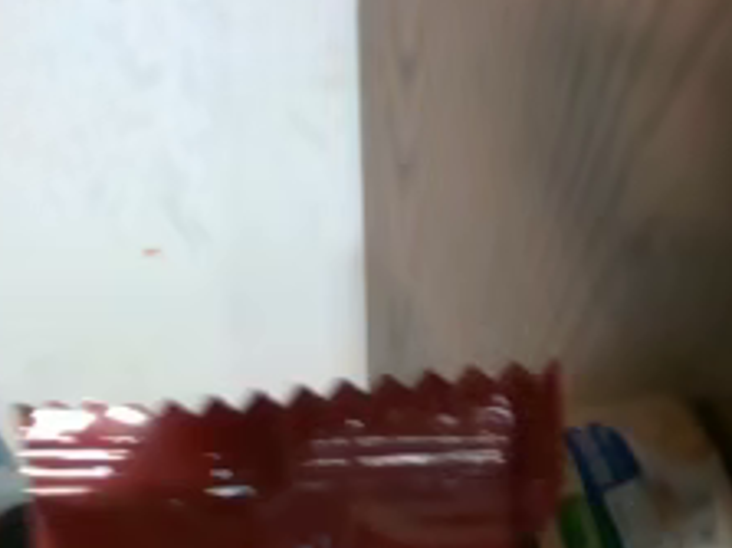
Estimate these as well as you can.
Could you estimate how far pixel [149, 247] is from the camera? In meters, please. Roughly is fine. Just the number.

0.82

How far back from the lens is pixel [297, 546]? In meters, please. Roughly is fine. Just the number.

0.10

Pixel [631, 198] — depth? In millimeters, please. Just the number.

318

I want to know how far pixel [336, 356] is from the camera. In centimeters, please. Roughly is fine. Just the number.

102

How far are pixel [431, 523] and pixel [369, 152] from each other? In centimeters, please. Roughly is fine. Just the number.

65

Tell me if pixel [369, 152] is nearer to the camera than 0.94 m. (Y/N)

Y

